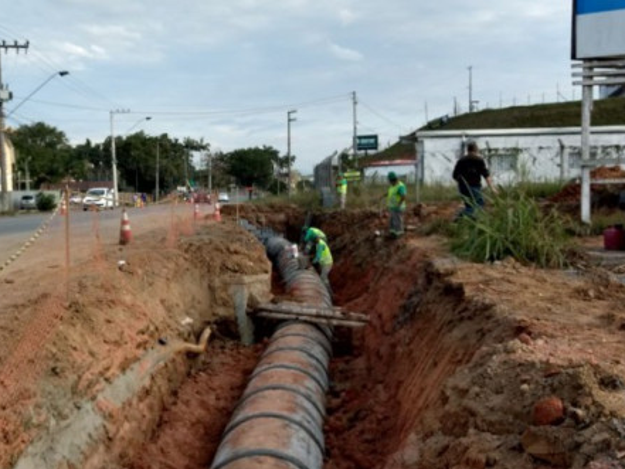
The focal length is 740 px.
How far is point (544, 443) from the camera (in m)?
3.582
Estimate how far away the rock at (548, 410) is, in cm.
379.9
